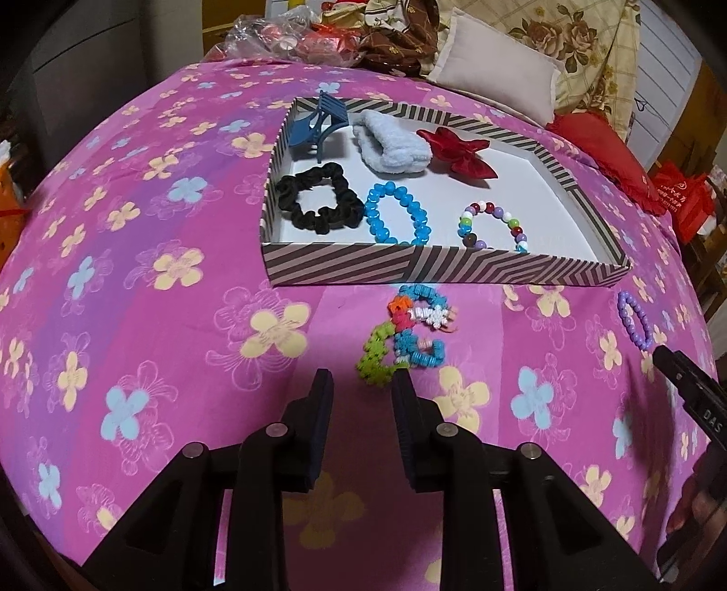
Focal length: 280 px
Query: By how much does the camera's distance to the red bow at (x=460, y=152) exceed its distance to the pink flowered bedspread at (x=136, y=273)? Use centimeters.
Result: 7.7 cm.
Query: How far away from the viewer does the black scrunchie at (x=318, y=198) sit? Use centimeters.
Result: 19.9 cm.
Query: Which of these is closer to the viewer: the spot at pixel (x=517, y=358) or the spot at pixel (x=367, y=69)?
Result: The spot at pixel (x=517, y=358).
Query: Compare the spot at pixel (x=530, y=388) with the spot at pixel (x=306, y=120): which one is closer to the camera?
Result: The spot at pixel (x=530, y=388).
